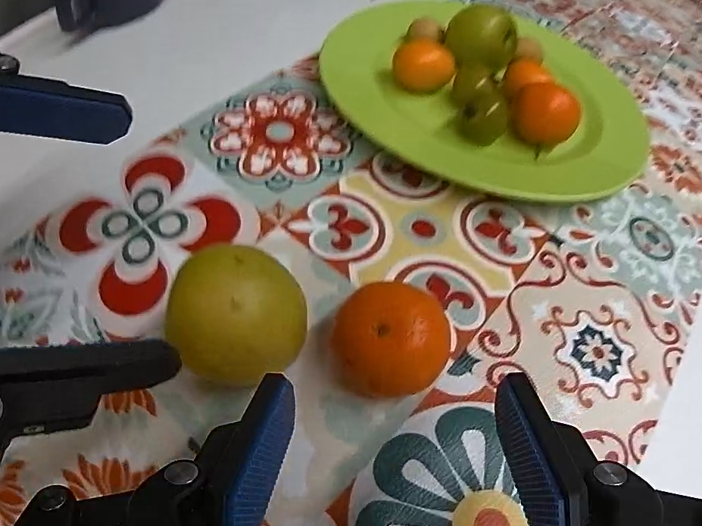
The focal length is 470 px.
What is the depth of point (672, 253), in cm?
23.6
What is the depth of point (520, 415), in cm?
10.1
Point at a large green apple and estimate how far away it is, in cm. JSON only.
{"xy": [482, 35], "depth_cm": 27.1}
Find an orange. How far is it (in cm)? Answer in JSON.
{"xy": [389, 343], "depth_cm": 14.9}
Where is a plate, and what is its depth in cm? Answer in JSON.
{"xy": [604, 154], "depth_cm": 25.4}
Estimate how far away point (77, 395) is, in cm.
7.8
